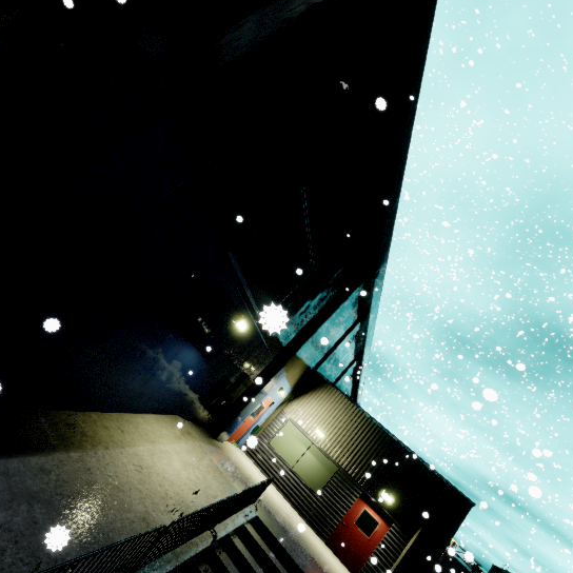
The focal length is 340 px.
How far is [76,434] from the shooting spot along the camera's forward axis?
6.08 meters

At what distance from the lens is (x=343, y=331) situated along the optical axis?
56.2ft

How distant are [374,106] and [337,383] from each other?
1785cm

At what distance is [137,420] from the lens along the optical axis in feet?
26.2

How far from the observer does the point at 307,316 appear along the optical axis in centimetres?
1314

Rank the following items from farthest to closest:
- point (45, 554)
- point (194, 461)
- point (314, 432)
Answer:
point (314, 432), point (194, 461), point (45, 554)

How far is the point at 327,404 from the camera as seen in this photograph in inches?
622

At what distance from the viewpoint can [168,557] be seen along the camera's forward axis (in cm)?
516

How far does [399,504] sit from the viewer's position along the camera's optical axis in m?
13.4

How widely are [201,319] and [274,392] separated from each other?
740cm

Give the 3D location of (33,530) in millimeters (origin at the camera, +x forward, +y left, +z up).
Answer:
(4056, 3199, -3100)

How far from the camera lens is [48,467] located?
5.03 meters

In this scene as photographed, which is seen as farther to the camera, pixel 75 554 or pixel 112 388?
pixel 112 388

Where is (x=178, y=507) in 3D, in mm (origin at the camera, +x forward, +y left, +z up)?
(6364, 2105, -4334)

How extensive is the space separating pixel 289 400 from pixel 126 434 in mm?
9742

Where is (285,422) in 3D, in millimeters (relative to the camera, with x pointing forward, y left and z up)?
(15679, 31, -6512)

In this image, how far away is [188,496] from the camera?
685 cm

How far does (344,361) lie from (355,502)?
8.67m

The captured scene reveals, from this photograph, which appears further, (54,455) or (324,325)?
(324,325)

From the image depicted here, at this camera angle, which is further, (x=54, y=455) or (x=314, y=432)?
(x=314, y=432)

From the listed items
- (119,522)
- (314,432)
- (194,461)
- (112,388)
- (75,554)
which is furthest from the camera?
(314,432)

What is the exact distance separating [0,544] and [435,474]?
1458 centimetres

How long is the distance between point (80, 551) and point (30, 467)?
146 centimetres
